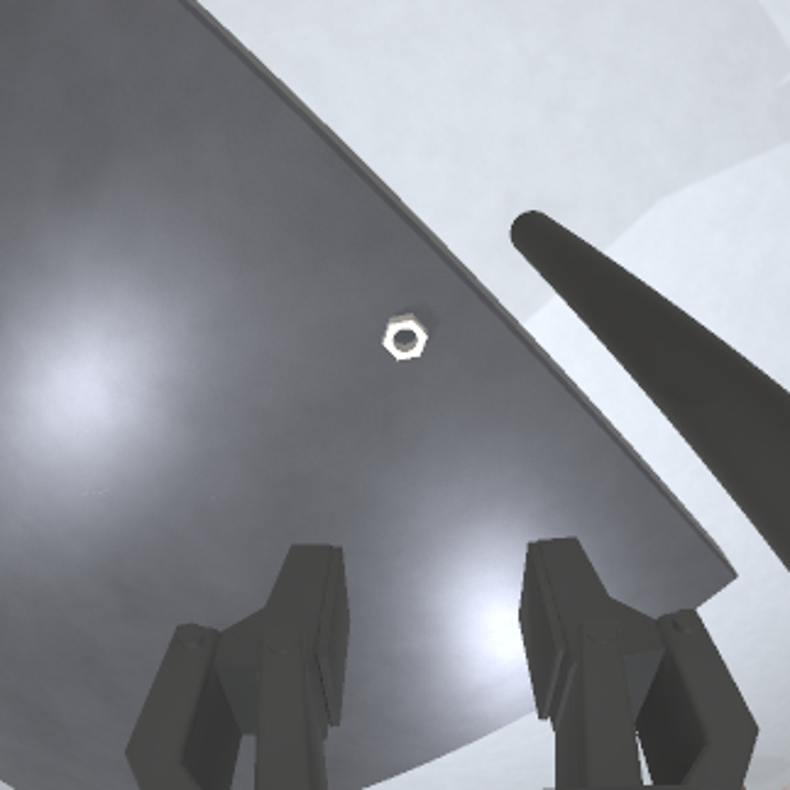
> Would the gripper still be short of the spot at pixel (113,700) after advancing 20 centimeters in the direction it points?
no
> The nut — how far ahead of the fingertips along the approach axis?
9.5 centimeters
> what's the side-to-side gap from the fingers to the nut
left by 0.5 centimeters
